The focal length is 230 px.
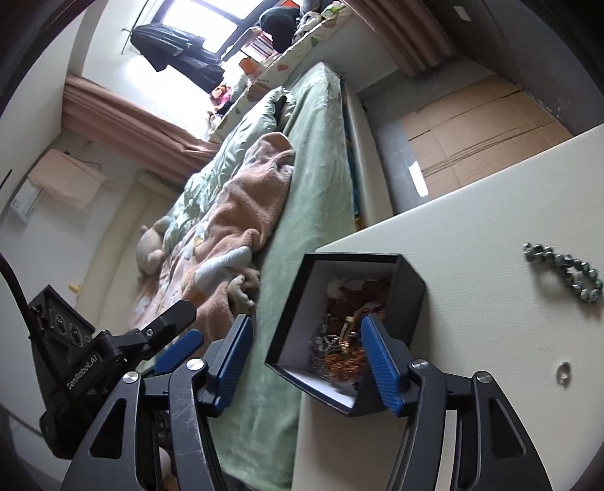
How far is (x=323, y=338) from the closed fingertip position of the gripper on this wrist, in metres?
0.097

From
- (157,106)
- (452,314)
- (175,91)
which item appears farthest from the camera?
(175,91)

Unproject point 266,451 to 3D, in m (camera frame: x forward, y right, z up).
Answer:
(0.213, -0.048, -0.238)

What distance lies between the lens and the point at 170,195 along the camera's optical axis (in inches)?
80.57

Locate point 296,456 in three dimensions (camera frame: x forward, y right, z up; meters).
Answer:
(0.182, -0.009, -0.210)

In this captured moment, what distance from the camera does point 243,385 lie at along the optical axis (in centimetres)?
30.3

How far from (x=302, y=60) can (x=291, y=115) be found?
2.820 feet

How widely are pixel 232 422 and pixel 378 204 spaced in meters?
0.595

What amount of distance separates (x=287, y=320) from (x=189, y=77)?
7.264 feet

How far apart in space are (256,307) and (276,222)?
163mm

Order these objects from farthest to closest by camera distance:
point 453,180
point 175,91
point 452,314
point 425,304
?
point 175,91 → point 453,180 → point 425,304 → point 452,314

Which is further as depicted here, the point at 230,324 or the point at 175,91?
the point at 175,91

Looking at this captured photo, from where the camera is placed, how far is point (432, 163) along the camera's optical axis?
0.752 meters

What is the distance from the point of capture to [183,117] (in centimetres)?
160.9

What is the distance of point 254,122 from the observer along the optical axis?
685 mm

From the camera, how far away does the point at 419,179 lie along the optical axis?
773 mm

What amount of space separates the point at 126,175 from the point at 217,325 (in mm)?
2448

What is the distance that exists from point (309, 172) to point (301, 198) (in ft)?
0.237

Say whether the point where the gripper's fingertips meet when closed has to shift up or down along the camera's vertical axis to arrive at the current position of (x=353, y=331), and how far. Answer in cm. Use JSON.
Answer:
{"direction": "down", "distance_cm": 2.4}

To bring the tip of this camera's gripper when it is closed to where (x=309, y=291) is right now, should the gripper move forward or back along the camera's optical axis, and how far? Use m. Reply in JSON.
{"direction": "forward", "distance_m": 0.097}

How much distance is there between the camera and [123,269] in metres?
1.599

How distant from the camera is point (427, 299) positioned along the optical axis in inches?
6.91

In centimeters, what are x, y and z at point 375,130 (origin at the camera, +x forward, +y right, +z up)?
(110.3, 38.8, 71.5)

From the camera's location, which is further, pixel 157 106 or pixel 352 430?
pixel 157 106

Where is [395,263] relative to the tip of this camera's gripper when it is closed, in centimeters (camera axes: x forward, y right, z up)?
(2.9, 6.3, 3.4)

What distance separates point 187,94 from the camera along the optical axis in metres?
1.683

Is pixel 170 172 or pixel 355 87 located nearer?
pixel 355 87
